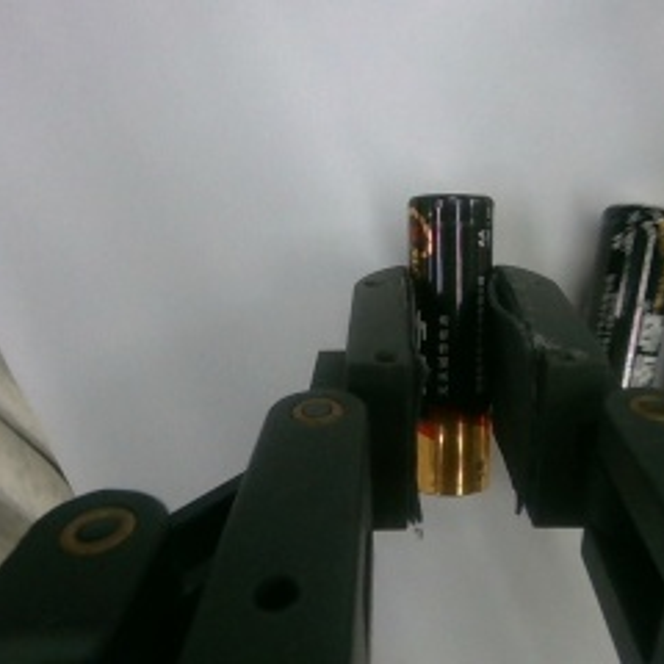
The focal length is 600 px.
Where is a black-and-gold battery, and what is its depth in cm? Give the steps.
Location: (449, 217)
Opposite edges: (450, 195), (450, 493)
Apparent size = 493 − 195 = 298 px
Actual size ≈ 4.7 cm
Depth = focal length × actual size / apparent size = 600 × 4.7 / 298 = 9.5 cm
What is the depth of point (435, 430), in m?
0.096
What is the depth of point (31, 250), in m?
0.118
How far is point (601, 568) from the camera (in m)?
0.073
